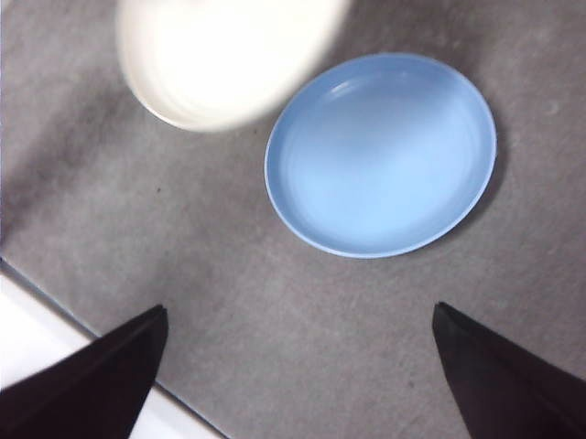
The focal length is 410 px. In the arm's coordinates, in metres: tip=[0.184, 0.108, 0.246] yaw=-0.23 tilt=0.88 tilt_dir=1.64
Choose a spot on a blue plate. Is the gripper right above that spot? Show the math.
Blue plate: at (381, 151)
Where the gripper would land: (396, 382)
Offset right in the image ≈ 0.007 m (measured parallel to the ground, though from here the point appears left of the landing spot)
Offset up in the image ≈ 0.198 m
Image right, in the arm's axes = (cos(yaw), sin(yaw)) = (cos(-0.23), sin(-0.23)) = (0.974, -0.228)
Image up, in the arm's axes = (-sin(yaw), cos(yaw)) = (0.228, 0.974)
Move = offset right * image right + offset up * image up = 0.007 * (0.974, -0.228) + 0.198 * (0.228, 0.974) = (0.052, 0.191) m
Target = tip + move = (0.184, 0.108) + (0.052, 0.191) = (0.236, 0.299) m
Distance to move = sqrt(0.052^2 + 0.191^2) = 0.198 m
Lined up (within 0.02 m)? 0.198 >= 0.02, so no
